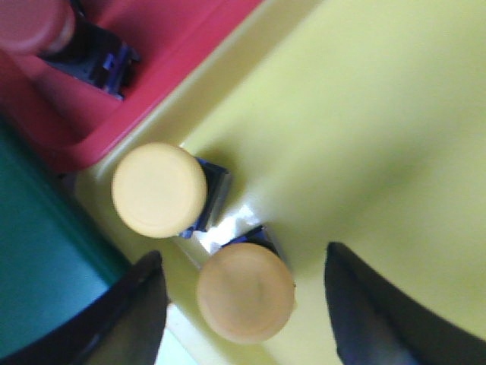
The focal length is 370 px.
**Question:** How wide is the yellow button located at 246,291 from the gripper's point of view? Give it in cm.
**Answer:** about 3.6 cm

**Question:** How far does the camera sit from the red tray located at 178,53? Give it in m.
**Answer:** about 0.193 m

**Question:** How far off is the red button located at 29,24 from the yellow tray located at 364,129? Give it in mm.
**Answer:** about 168 mm

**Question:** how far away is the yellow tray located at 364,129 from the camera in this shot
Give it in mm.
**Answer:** about 208 mm

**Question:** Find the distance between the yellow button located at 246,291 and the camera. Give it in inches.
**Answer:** about 5.4 in

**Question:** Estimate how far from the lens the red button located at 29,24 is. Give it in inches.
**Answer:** about 6.0 in

